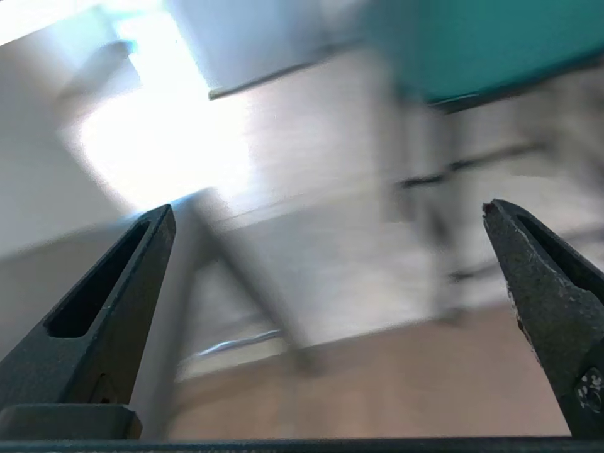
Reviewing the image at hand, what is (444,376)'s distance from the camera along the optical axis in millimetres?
842

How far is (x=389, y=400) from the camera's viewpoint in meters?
0.846

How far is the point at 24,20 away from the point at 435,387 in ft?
2.981

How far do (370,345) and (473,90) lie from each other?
613 mm

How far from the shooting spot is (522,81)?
0.544 m

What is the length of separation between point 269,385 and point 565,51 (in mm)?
849

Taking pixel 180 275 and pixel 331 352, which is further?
pixel 331 352

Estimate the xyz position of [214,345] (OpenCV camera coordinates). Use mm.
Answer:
(-236, 318, 1087)

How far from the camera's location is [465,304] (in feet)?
3.096

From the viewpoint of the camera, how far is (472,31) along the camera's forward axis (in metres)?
0.477

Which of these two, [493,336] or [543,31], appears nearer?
[543,31]

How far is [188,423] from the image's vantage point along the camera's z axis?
949 millimetres

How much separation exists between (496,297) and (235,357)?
65.0 centimetres

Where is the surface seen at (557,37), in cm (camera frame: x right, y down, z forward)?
(31.4, -23.2, 49.8)

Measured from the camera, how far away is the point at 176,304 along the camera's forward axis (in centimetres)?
43.4

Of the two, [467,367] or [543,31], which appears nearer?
[543,31]

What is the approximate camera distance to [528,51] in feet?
1.656

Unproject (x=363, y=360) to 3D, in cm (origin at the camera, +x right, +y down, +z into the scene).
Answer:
(14.0, 30.4, 92.3)

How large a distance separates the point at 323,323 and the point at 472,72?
69.4 centimetres

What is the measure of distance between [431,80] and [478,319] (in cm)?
58.4

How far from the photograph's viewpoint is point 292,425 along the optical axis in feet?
2.855
